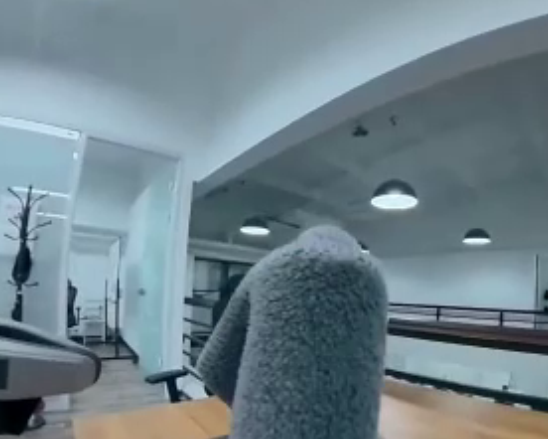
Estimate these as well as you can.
measured depth of the cloth at (x=300, y=388): 0.2 feet
estimated 3D distance, the cloth at (x=300, y=388) to the spot at pixel (x=40, y=294): 9.7 feet
the spot at pixel (x=201, y=76) range from camera: 10.8 feet
the spot at pixel (x=429, y=149) distance from lens: 12.7 feet
